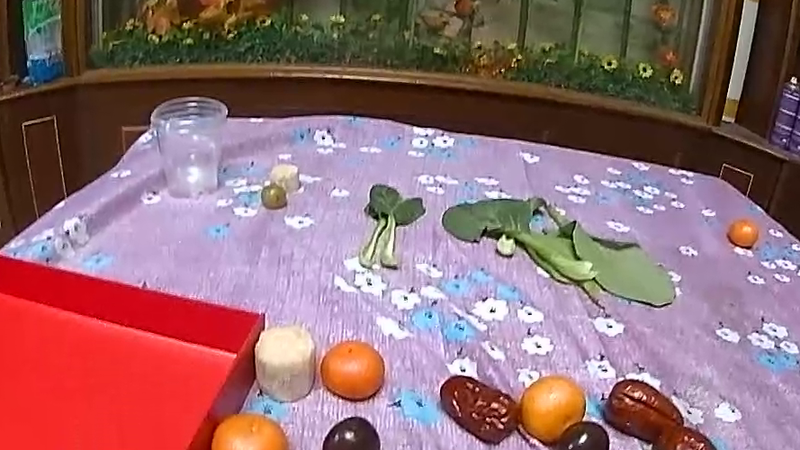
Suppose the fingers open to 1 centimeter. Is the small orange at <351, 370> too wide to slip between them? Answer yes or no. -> Yes.
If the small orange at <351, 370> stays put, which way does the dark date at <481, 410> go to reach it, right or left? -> Left.
